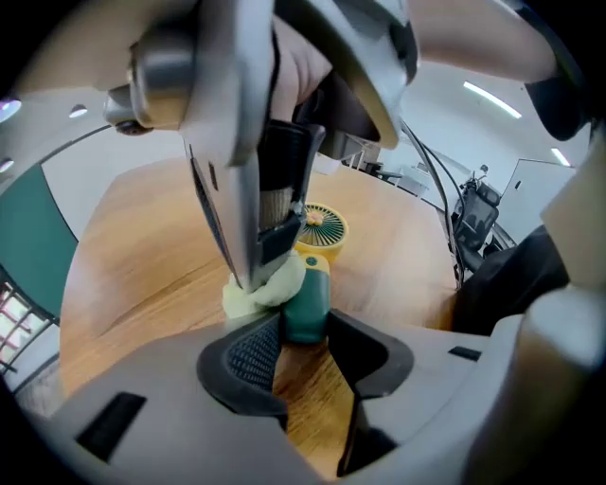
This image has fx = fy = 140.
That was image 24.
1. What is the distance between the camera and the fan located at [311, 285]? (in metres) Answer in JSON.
{"result_m": 0.102}
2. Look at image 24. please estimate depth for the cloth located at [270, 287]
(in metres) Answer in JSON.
{"result_m": 0.084}
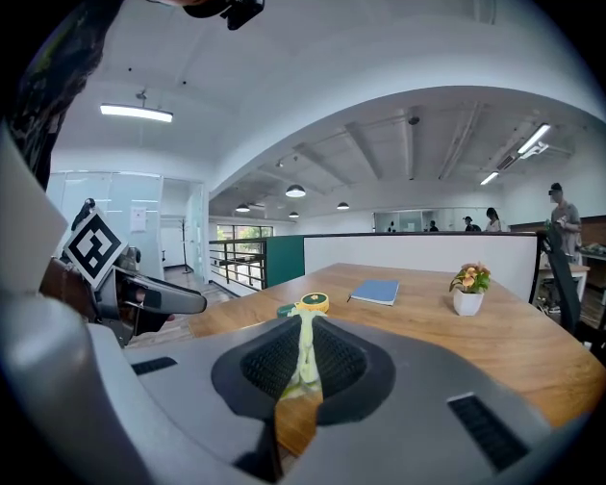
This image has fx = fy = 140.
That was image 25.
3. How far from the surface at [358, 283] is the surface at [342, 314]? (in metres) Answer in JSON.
{"result_m": 0.293}
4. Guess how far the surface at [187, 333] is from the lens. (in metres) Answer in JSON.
{"result_m": 1.233}
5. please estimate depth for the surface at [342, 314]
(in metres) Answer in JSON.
{"result_m": 0.366}
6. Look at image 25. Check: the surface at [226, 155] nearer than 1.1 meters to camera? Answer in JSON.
{"result": false}
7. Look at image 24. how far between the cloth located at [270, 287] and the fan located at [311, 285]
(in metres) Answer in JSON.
{"result_m": 0.032}
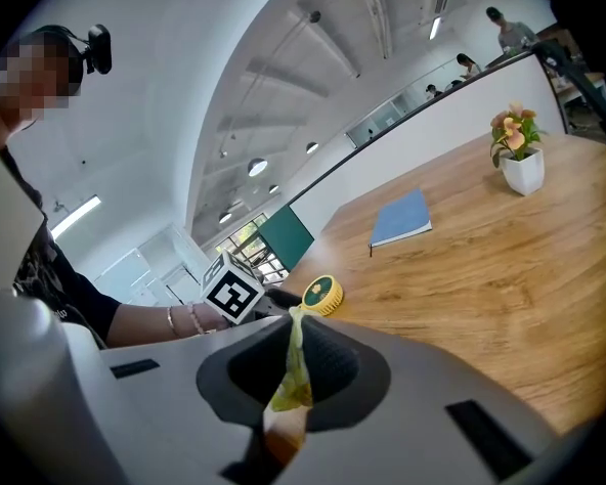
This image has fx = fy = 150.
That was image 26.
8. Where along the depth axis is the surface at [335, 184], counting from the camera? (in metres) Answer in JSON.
{"result_m": 0.898}
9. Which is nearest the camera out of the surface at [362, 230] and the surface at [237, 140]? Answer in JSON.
{"result": "surface at [362, 230]"}
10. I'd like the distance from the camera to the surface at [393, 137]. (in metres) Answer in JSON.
{"result_m": 0.603}
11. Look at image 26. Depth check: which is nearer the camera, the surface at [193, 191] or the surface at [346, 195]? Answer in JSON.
{"result": "surface at [346, 195]"}
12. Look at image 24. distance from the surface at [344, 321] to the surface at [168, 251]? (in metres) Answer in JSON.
{"result_m": 0.194}
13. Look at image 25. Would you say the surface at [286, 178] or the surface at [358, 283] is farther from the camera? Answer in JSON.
{"result": "surface at [286, 178]"}
